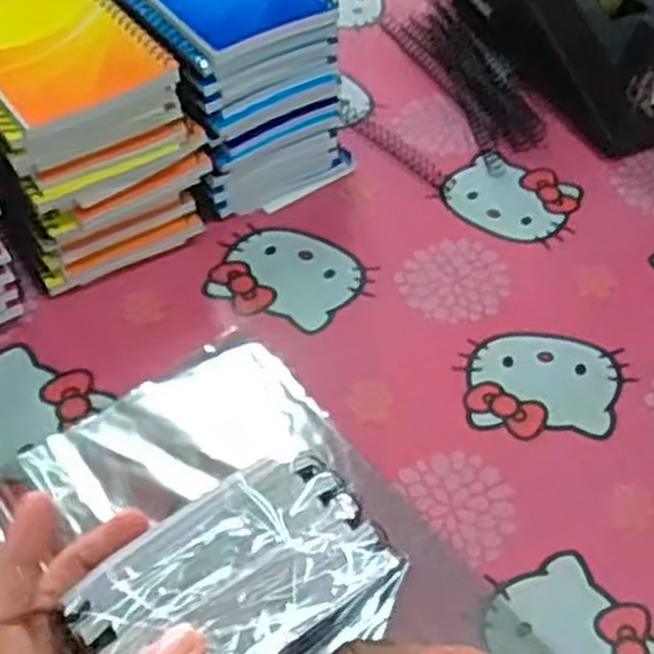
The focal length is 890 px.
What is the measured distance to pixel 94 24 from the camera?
0.489 m

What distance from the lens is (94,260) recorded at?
0.511m

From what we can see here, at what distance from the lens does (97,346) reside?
0.491 metres

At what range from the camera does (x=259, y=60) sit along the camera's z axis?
504mm

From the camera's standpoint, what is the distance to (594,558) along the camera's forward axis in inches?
16.18

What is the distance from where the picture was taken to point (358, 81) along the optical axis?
0.644 meters

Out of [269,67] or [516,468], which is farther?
[269,67]

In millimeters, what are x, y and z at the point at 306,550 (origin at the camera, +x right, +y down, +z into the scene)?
(-6, 69, 273)

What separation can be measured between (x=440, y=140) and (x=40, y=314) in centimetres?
27.8

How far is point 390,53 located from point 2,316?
34.3 cm

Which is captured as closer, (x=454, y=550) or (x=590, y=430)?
(x=454, y=550)

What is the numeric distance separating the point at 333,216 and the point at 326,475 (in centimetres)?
29.1

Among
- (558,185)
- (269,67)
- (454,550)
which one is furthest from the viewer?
(558,185)

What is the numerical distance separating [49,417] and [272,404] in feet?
0.378

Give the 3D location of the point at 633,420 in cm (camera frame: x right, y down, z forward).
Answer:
(16.4, 5.0, 46.3)

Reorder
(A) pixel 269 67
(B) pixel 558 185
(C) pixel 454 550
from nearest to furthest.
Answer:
1. (C) pixel 454 550
2. (A) pixel 269 67
3. (B) pixel 558 185

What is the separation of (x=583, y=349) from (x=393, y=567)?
25.8 centimetres

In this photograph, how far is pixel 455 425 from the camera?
0.461m

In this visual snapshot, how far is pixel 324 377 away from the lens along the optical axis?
479 millimetres

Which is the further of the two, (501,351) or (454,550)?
(501,351)

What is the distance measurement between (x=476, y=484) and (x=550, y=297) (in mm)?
138

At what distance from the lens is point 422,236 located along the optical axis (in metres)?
0.549

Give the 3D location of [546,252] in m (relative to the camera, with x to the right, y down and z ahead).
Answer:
(0.135, -0.045, 0.542)
